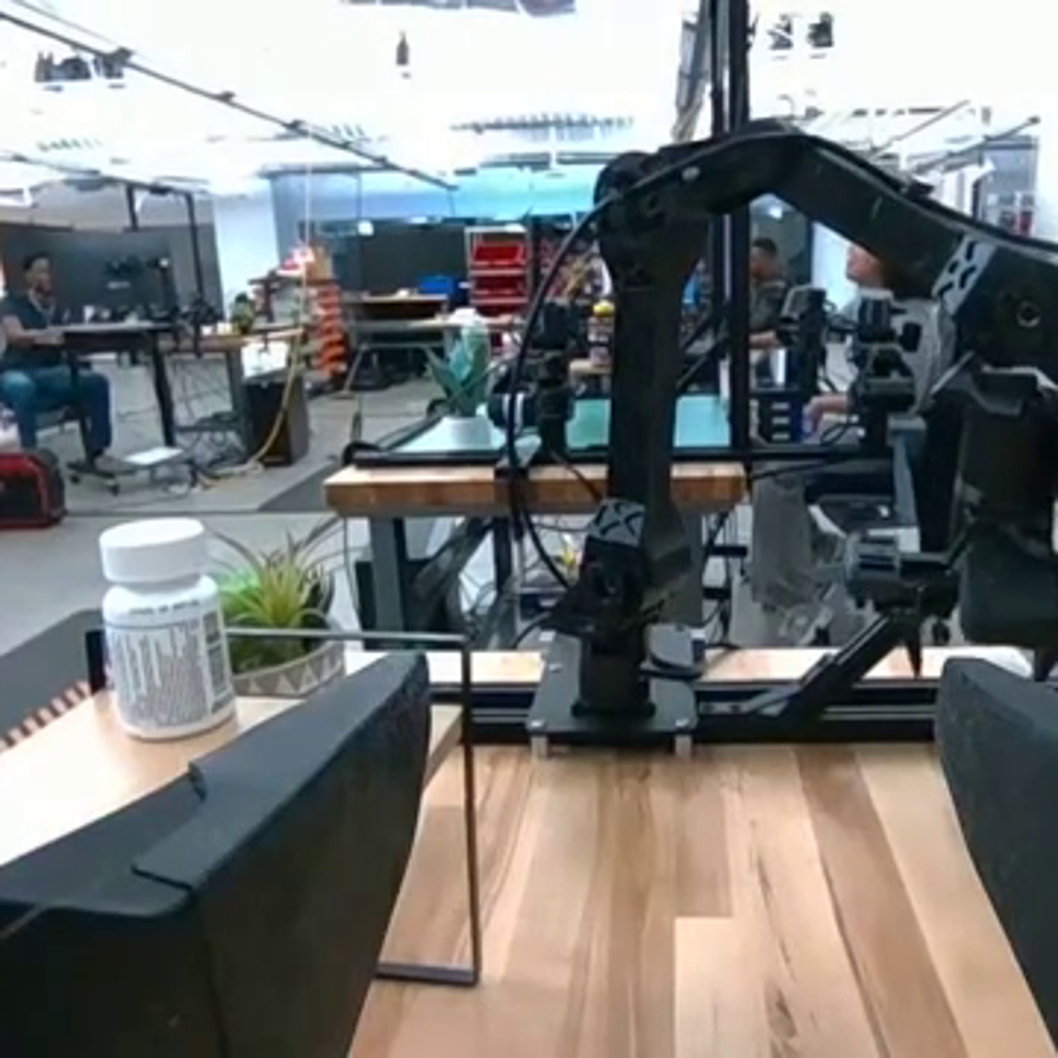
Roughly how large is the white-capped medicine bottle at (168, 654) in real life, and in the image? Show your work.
True span ≈ 9.9 cm
Edge pixels: (150, 520), (179, 735)
Span in pixels = √((179 − 150)² + (735 − 520)²) = 217 px
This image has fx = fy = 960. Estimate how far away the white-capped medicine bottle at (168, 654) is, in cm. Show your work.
Depth = focal length × true span / span in pixels = 960 × 9.9 / 217 = 43.8 cm
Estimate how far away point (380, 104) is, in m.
4.89
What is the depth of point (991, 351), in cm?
52.8
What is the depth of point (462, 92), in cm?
485.6
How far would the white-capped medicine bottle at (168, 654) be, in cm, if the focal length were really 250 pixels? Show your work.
Depth = focal length × true span / span in pixels = 250 × 9.9 / 217 = 11.4 cm
